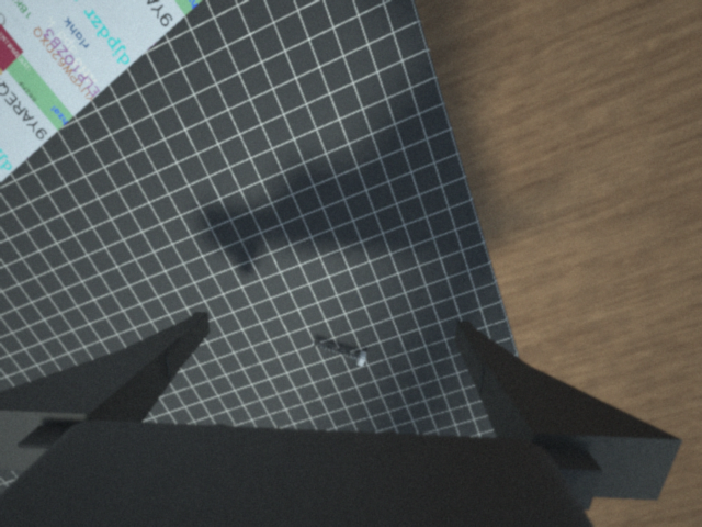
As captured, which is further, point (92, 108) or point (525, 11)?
point (525, 11)

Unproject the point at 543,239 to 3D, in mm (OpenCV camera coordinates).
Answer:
(534, -65, 951)

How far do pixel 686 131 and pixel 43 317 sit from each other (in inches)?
49.53

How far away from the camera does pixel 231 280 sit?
0.543 ft

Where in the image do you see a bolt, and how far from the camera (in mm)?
(343, 352), 170 mm

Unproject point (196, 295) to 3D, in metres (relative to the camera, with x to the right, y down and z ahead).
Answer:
(-0.076, 0.016, 0.169)

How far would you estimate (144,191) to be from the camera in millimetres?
154

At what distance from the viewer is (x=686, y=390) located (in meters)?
1.079

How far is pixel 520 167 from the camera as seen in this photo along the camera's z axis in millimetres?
895

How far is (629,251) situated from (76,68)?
3.947ft

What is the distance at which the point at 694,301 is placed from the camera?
990 mm

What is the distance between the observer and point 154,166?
0.151 meters

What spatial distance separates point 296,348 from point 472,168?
2.804ft

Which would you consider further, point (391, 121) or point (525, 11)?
point (525, 11)

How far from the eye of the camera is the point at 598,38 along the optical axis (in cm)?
80.4

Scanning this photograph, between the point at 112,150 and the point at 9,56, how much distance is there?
5.0cm

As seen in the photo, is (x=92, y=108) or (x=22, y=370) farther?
(x=22, y=370)

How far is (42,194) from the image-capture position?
0.156 metres
